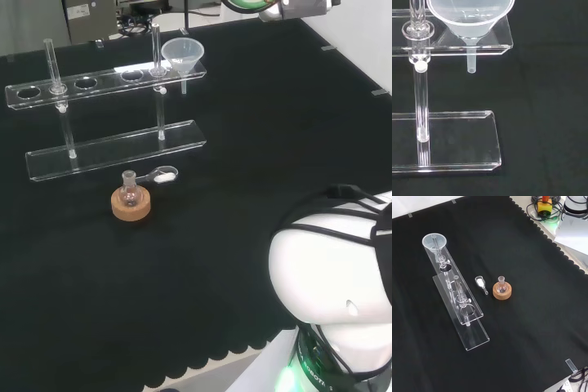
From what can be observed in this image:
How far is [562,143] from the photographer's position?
2.189 ft

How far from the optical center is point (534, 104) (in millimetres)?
717

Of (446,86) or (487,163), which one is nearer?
(487,163)

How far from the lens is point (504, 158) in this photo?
2.097 ft

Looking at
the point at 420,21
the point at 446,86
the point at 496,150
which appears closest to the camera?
the point at 420,21

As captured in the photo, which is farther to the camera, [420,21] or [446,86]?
[446,86]

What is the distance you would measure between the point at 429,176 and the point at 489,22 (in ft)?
0.755

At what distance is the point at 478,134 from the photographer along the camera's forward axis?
0.663 m

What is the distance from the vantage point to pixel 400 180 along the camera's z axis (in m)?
0.599

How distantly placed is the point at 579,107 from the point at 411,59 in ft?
0.943

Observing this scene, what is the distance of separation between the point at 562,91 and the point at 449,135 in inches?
7.53

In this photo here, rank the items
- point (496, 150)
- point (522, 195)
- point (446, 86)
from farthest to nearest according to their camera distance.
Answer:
point (446, 86)
point (496, 150)
point (522, 195)

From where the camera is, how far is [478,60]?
2.557 feet

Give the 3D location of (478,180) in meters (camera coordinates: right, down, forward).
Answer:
(-0.014, 0.101, 0.610)

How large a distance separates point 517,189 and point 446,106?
164 millimetres

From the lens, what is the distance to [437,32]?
512mm

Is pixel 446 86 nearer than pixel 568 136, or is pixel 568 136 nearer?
pixel 568 136

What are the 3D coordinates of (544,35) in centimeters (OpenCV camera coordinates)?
(9.2, -10.6, 84.0)

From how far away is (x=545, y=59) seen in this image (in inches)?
31.25

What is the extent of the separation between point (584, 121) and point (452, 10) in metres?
0.277

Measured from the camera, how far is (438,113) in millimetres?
685

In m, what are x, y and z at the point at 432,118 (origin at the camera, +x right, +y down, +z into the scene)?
(-0.080, 0.028, 0.677)

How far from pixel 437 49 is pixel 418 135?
17.1cm
